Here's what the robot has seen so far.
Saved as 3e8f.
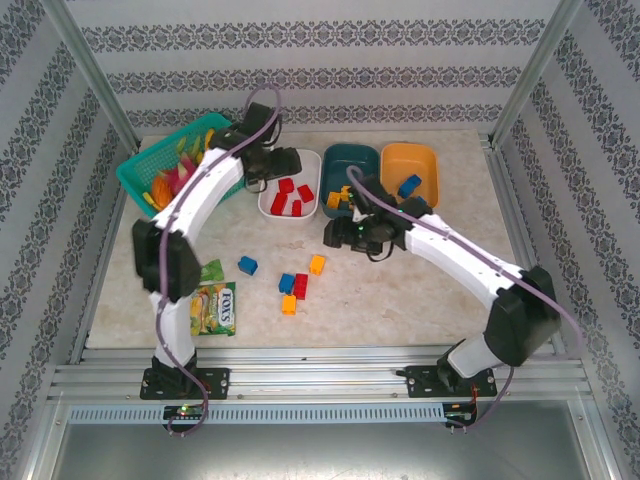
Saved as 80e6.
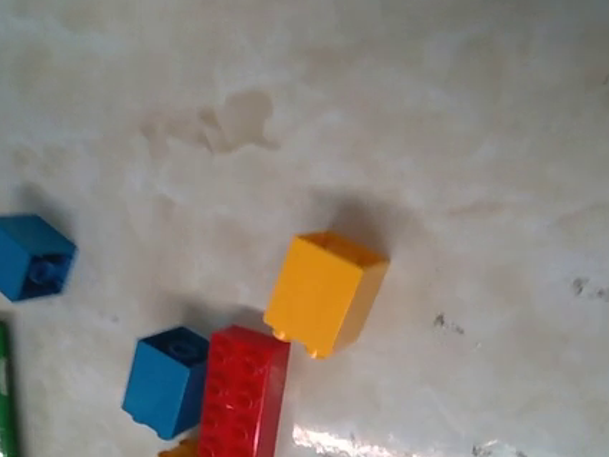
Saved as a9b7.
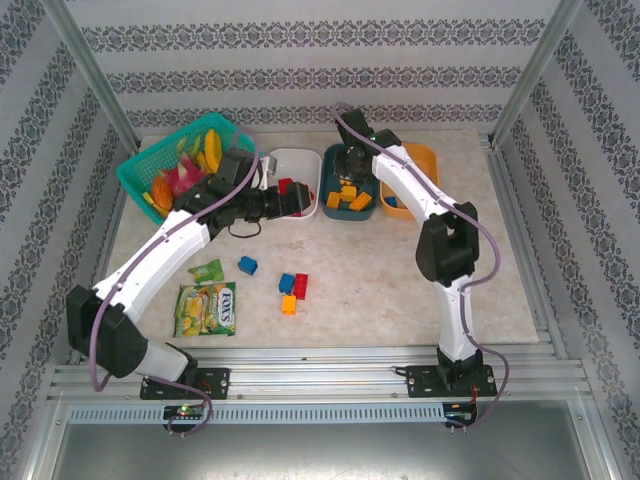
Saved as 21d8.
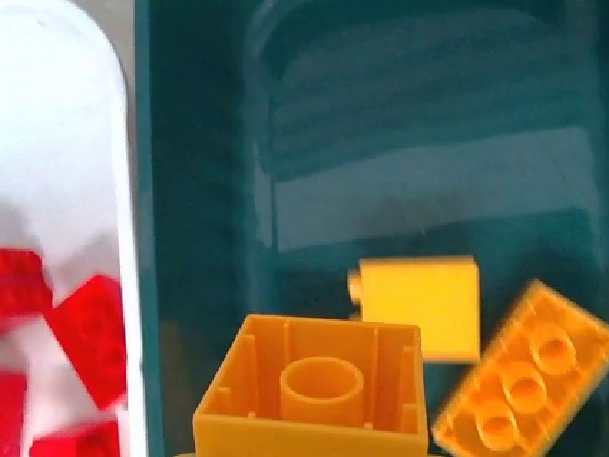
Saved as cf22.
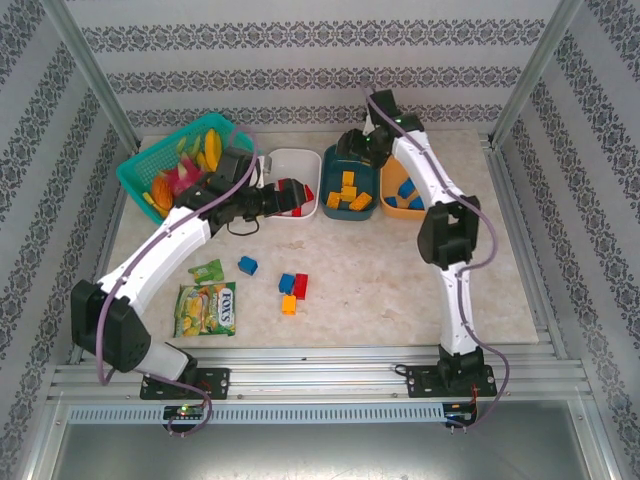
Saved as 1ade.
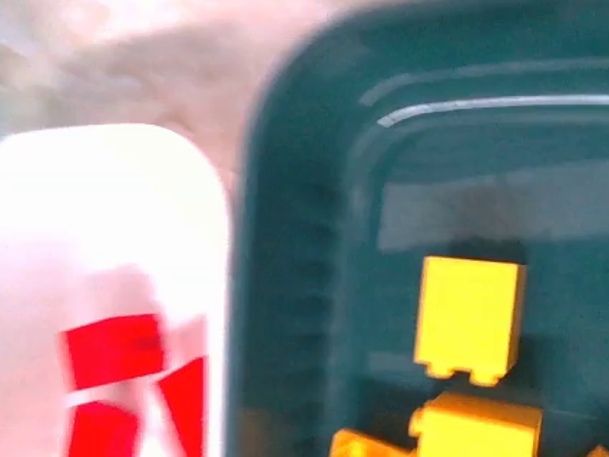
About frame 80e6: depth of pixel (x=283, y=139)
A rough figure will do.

25 centimeters

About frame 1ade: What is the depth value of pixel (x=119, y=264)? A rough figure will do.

31 centimeters

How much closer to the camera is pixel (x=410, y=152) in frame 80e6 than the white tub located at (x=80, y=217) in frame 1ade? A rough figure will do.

9 centimeters

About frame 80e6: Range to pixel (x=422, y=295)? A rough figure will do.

23 centimeters

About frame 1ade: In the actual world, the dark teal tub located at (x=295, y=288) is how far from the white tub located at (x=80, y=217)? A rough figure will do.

15 centimeters

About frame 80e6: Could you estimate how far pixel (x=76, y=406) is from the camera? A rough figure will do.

32 centimeters

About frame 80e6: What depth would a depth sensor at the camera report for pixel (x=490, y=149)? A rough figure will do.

21 centimeters

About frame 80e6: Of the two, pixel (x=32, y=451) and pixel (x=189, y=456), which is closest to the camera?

pixel (x=189, y=456)

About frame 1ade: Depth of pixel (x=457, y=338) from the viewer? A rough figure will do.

20 centimeters

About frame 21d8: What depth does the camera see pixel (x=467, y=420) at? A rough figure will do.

19 centimeters

